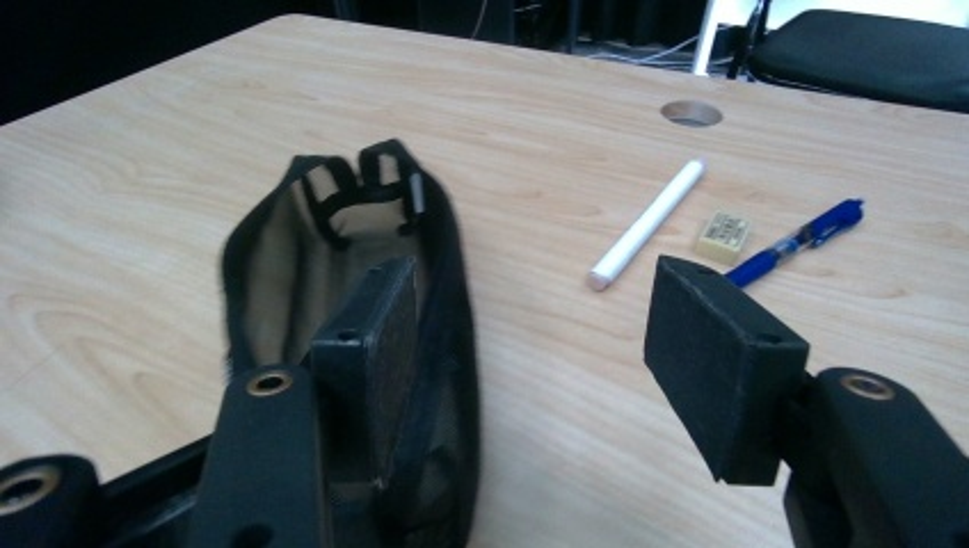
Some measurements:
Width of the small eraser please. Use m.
0.020 m.
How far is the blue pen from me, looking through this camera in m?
0.281 m.
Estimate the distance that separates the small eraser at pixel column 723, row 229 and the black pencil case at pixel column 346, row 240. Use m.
0.223 m.
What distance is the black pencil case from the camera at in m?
0.305 m.
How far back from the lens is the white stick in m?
0.295 m.
